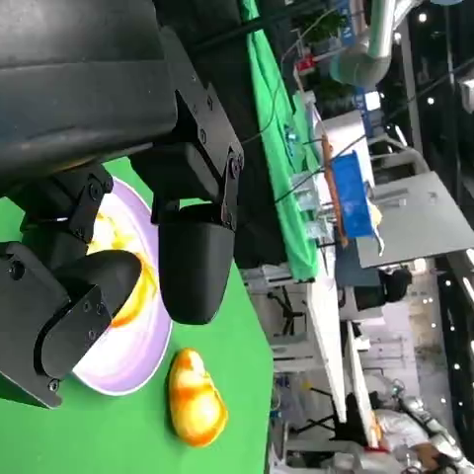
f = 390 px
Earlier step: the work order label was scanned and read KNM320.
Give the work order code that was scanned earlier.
KNM320

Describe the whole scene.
A black gripper reaches over a green surface holding a pale purple plate with bread-like items on it and another one lying beside it. Behind it is a cluttered indoor workspace with white tables, a blue bin and robotic equipment. The ceiling is dark with many lights, and the view is turned sideways.

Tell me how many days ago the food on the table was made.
The photo can't show how many days ago the food was made.

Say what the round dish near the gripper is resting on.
The round dish is resting on a green surface.

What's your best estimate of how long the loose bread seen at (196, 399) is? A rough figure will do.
95 mm

